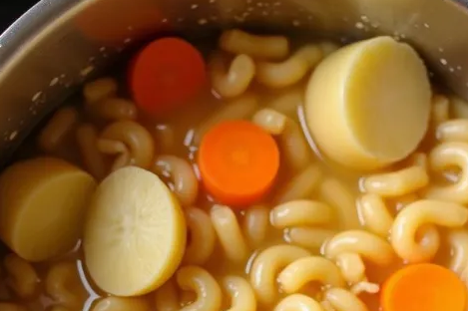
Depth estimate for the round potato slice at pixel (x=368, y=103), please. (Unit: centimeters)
About 46.2 cm.
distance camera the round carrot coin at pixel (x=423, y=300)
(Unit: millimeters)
About 461 mm.
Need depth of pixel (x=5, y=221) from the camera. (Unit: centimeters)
About 45.5 cm.
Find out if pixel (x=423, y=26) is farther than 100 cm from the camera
No.
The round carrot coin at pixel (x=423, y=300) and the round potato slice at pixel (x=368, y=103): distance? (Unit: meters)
About 0.061 m.
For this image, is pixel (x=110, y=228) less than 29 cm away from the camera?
No.
